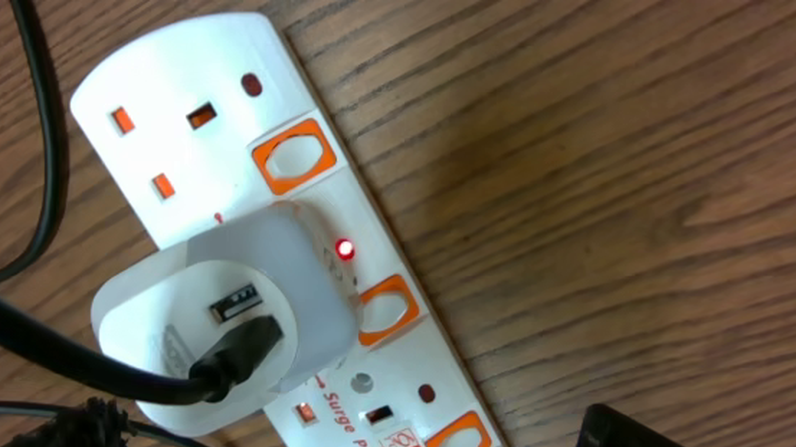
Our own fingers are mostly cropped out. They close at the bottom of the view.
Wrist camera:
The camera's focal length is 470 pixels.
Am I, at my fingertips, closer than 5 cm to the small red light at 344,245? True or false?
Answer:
false
